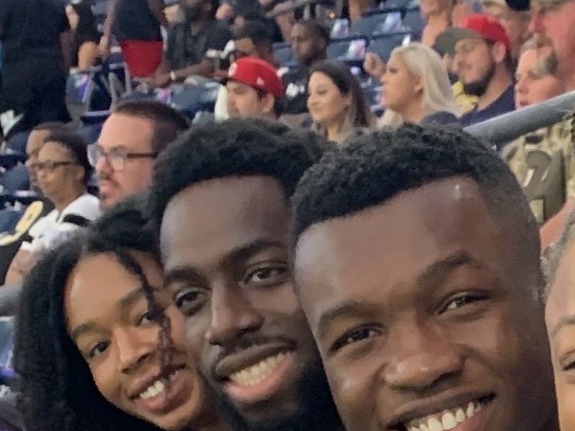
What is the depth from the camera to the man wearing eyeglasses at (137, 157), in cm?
472.7
